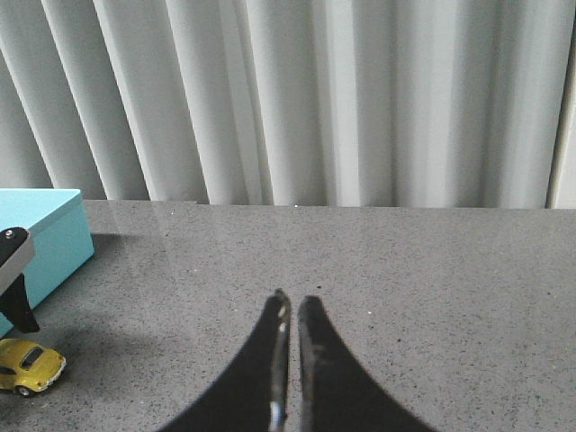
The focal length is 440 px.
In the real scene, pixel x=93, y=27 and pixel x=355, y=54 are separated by 41.6 centimetres, point to point.
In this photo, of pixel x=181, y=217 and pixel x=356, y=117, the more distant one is pixel x=181, y=217.
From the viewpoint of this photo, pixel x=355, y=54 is 60.0 centimetres away.
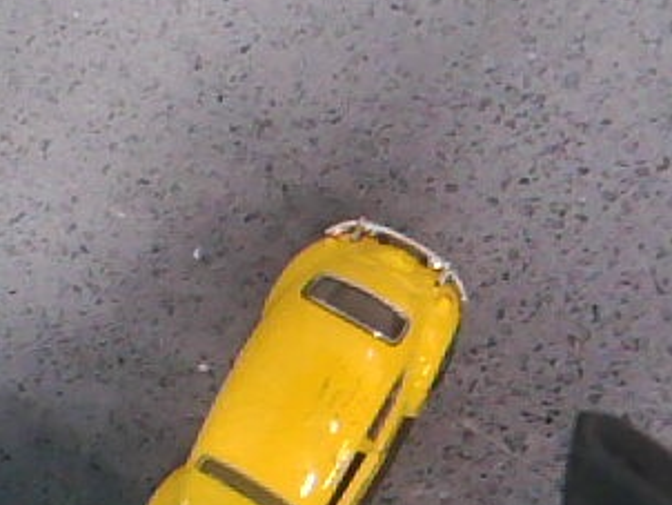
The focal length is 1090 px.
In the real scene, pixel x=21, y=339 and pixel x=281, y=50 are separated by 10.9 centimetres, point to point.
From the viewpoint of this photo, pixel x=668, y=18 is 29.7 centimetres away.
